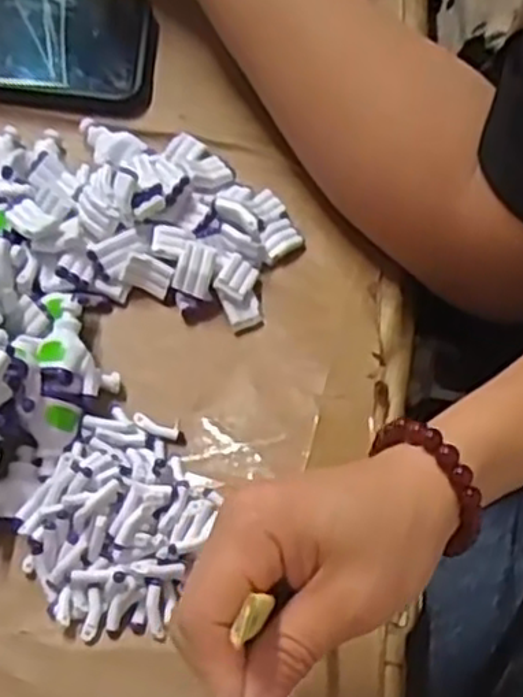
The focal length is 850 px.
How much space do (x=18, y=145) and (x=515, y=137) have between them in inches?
10.33

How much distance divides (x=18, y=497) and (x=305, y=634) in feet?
0.614

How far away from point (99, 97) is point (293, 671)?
0.365m

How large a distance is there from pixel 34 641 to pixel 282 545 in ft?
0.556

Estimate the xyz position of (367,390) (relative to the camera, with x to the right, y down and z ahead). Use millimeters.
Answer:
(53, 23, 426)

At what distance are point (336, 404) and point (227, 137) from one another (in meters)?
0.176

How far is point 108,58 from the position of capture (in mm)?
518

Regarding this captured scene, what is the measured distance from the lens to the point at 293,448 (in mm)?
410

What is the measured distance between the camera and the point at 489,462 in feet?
0.923

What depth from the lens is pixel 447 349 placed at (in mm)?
608

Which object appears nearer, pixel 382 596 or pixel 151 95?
pixel 382 596

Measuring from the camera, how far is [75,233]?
0.451 m

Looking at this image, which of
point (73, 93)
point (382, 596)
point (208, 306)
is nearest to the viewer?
point (382, 596)

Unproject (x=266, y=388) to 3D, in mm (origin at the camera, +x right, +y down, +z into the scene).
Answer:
(3, 21, 429)

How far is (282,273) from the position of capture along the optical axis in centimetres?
46.5

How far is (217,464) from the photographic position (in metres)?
0.406

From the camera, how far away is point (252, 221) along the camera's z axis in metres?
0.462

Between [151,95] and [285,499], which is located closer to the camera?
[285,499]

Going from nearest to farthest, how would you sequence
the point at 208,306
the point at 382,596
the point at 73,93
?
the point at 382,596 < the point at 208,306 < the point at 73,93

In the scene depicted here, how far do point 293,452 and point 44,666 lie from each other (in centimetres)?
15.1

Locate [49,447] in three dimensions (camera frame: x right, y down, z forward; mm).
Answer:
(-98, 48, 402)

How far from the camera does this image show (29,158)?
48.6 cm
